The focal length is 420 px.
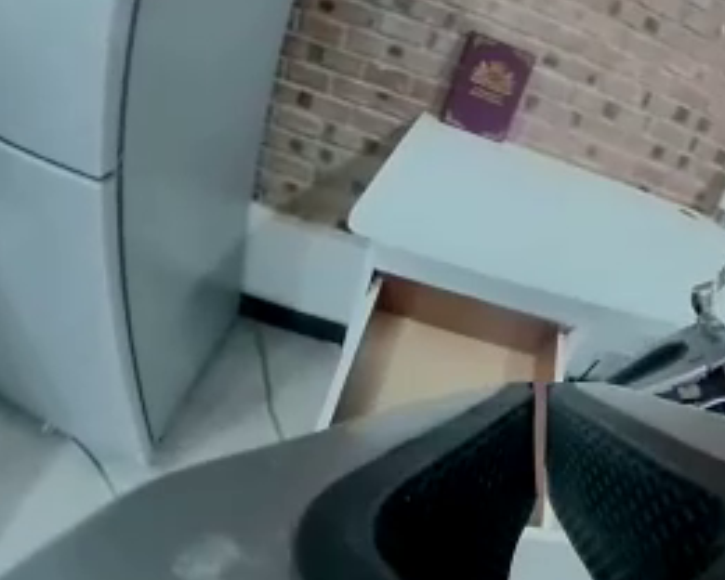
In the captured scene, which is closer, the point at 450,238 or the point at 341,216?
the point at 450,238

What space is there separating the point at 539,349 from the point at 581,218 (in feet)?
0.80

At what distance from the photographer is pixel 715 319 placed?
224 millimetres

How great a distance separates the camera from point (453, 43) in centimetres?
82.7

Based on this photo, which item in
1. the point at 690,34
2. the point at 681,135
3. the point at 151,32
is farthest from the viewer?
the point at 681,135

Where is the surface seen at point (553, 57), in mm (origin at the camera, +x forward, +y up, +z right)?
(782, 523, 405)

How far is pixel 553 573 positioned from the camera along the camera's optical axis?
0.74 m

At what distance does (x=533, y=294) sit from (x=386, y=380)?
25.9cm

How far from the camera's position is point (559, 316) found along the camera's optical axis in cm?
53.7

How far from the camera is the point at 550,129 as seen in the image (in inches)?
34.69

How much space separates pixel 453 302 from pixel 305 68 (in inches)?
26.54

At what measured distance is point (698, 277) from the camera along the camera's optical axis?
0.58 m

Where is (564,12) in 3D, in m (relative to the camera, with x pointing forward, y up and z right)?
(0.717, 0.609, 0.411)

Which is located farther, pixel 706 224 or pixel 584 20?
pixel 706 224

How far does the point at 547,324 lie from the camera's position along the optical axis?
60.4cm

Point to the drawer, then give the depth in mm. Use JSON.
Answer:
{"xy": [444, 358], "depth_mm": 669}

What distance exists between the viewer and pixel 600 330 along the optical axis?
0.53 metres

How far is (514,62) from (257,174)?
71.0cm
